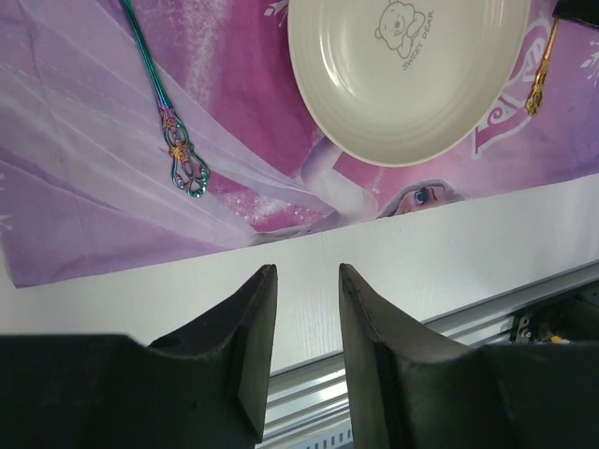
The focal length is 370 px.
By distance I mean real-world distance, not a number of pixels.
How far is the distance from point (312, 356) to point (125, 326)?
0.19 m

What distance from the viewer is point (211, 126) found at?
24.9 cm

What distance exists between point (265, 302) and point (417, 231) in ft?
0.95

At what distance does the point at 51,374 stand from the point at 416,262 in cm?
37.7

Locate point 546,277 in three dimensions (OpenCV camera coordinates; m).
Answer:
(0.330, 0.071, 0.494)

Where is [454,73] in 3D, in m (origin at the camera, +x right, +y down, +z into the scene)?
(0.125, -0.126, 0.302)

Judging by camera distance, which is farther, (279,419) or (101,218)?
(279,419)

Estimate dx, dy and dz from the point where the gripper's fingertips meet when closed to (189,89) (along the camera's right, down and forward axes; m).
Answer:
(-0.075, -0.107, 0.085)

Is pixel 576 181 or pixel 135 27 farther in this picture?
pixel 576 181

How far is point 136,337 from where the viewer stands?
0.29 metres

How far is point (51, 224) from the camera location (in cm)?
23.5

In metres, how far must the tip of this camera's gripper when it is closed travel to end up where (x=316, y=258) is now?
0.18

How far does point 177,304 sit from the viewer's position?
29.6 cm

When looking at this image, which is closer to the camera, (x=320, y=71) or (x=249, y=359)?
(x=249, y=359)

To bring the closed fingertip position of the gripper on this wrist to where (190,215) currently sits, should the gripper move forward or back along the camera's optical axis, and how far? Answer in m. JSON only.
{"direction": "forward", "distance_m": 0.118}

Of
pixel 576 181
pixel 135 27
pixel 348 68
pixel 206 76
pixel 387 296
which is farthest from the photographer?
pixel 576 181

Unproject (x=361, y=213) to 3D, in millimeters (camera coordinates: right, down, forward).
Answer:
(51, -10, 323)

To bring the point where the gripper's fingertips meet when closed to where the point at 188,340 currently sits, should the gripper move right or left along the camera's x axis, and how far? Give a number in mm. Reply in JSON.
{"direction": "left", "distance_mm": 24}

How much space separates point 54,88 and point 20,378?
231 mm

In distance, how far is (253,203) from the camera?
0.926ft

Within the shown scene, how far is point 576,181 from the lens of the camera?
17.00 inches

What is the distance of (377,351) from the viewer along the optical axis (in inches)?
2.58

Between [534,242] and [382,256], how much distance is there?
0.23 metres

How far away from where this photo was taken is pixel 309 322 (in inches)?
14.15

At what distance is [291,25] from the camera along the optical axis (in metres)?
0.22

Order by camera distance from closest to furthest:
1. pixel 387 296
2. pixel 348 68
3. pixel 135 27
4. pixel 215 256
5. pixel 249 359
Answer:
pixel 249 359, pixel 135 27, pixel 348 68, pixel 215 256, pixel 387 296

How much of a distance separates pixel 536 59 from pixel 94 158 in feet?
1.24
